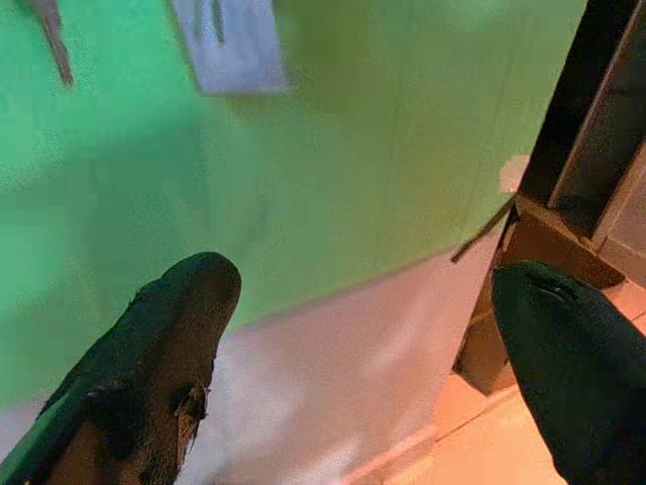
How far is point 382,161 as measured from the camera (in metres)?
0.32

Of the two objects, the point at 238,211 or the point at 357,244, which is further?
the point at 357,244

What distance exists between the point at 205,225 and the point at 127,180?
2.33 inches

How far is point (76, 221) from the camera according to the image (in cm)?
23.4

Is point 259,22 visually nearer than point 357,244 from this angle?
Yes

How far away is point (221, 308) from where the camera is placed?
0.297 ft

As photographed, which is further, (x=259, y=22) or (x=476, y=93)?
(x=476, y=93)

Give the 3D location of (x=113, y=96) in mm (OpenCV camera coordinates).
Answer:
(-107, -73, 206)

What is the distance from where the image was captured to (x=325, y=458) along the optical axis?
0.69m

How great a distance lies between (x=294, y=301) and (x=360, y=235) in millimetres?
85

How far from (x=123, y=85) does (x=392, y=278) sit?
0.31 metres

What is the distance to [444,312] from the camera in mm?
560

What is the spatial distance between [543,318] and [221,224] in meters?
0.24

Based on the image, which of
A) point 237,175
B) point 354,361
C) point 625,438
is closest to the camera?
point 625,438

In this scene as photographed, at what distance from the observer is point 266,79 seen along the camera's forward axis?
23.8cm

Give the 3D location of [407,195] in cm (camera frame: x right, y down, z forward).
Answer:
(7.2, -4.1, 36.5)

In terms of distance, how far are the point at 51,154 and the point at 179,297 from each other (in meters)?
0.18

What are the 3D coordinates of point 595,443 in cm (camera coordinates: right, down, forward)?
(4.2, 3.1, 6.4)

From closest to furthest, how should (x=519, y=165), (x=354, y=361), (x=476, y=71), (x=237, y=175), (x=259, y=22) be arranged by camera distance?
(x=259, y=22), (x=237, y=175), (x=476, y=71), (x=519, y=165), (x=354, y=361)

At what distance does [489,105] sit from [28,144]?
0.33 metres

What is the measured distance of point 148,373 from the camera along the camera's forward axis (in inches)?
2.39

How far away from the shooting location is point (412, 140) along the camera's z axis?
327 millimetres

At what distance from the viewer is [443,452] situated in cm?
79.6
